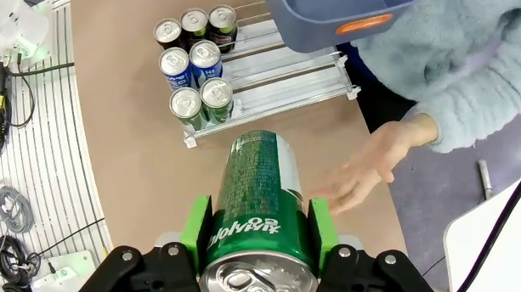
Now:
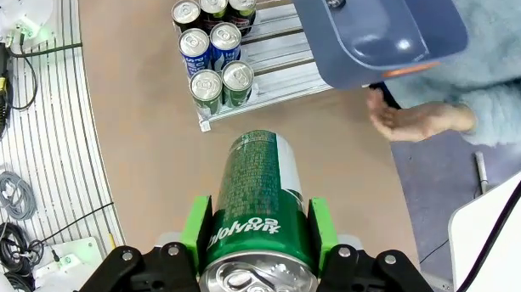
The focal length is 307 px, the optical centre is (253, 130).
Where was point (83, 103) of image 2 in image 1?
[78, 120]
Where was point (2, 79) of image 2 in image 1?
[1, 97]
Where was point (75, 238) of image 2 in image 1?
[70, 251]
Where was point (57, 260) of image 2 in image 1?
[53, 272]
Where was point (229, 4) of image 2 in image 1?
[209, 22]
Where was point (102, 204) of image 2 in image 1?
[96, 219]
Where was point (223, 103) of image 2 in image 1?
[207, 120]
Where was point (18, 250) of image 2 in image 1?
[16, 262]
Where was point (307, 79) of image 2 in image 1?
[291, 93]
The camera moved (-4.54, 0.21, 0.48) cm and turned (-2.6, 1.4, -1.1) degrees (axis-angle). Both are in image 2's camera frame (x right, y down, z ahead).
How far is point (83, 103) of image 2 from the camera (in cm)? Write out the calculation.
In image 1: (78, 120)
Lens distortion: too large to triangulate
Depth by eye ≈ 71.7 cm
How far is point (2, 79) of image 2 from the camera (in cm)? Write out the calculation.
In image 1: (1, 97)
Lens distortion: too large to triangulate
Depth by eye ≈ 66.1 cm
